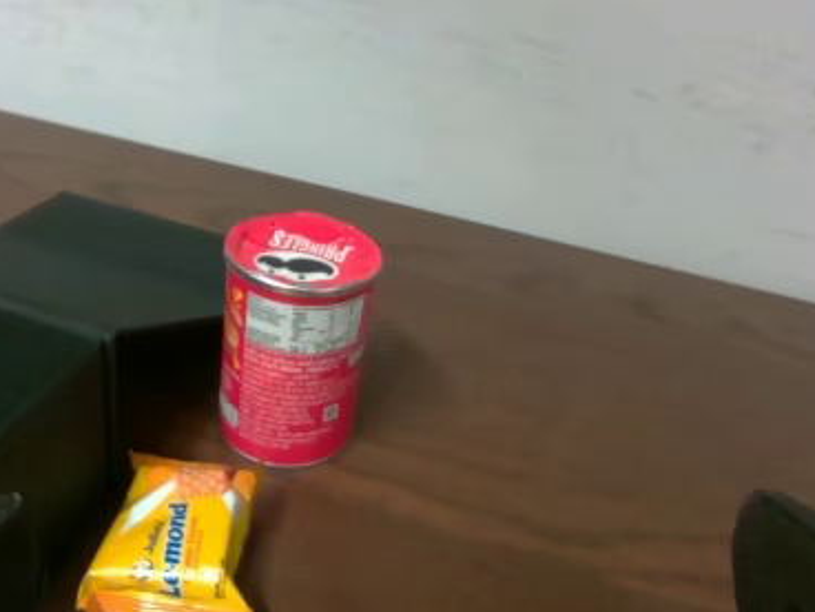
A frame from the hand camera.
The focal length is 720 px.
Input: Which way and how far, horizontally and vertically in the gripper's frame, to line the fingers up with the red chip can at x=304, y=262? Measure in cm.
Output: 3.2 centimetres left, 5.0 centimetres down
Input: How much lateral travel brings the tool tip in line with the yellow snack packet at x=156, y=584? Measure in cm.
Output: 7.7 centimetres left
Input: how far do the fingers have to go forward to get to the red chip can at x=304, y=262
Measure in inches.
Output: 8.5 inches
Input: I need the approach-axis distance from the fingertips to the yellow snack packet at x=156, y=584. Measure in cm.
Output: 11.3 centimetres
